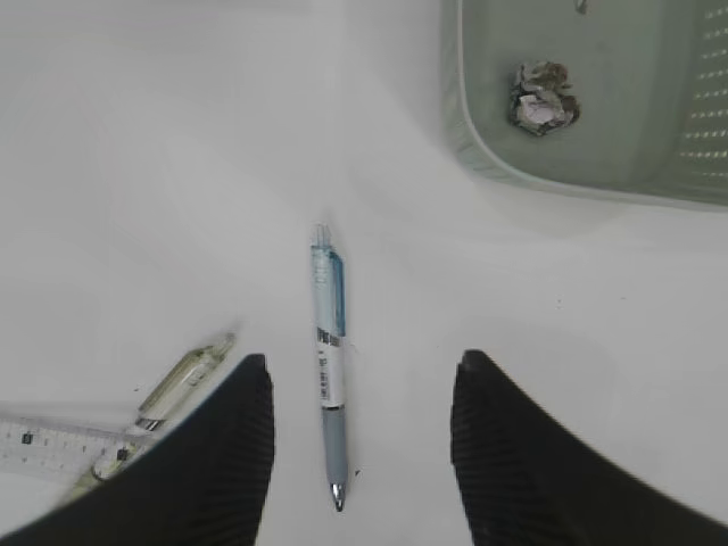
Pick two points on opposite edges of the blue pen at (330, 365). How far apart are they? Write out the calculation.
Actual size ≈ 14.8 cm
Edge pixels: (325, 226), (337, 510)
Size in pixels = √((337 − 325)² + (510 − 226)²) = 284 px
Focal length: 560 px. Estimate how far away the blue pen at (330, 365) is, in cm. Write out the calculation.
Depth = focal length × actual size / size in pixels = 560 × 14.8 / 284 = 29.2 cm
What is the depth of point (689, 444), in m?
0.305
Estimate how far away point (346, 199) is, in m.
0.294
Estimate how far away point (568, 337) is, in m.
0.301
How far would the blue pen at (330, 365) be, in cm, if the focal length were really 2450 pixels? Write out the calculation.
Depth = focal length × actual size / size in pixels = 2450 × 14.8 / 284 = 127.7 cm
